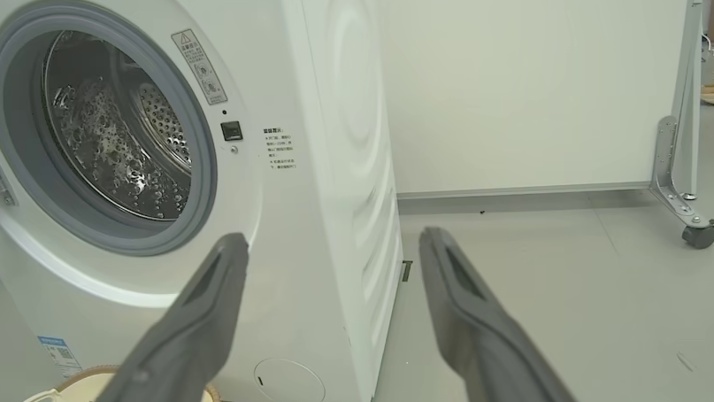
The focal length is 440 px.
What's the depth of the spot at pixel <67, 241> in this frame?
~63.4 cm
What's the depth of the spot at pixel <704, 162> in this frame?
~125.0 cm
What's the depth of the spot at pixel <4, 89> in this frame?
~53.1 cm
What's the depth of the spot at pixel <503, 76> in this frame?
~101.5 cm
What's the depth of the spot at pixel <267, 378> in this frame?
~64.7 cm
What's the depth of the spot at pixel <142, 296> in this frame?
~64.2 cm
